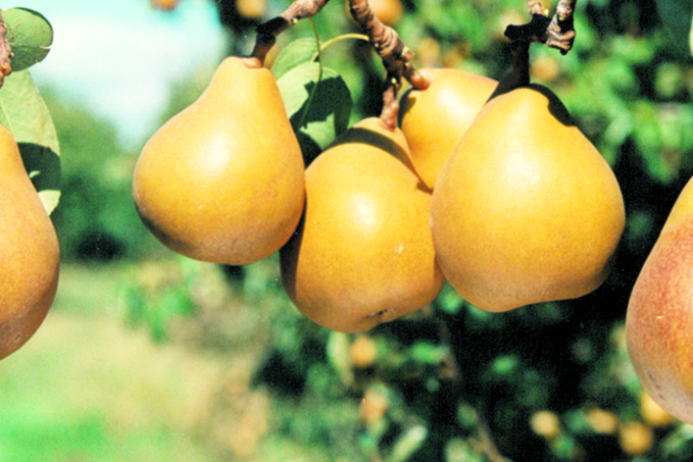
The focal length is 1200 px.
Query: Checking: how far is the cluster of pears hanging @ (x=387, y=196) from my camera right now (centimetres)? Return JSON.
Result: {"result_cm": 47.6}
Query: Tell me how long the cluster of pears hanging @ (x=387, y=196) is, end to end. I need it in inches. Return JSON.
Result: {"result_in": 7.4}
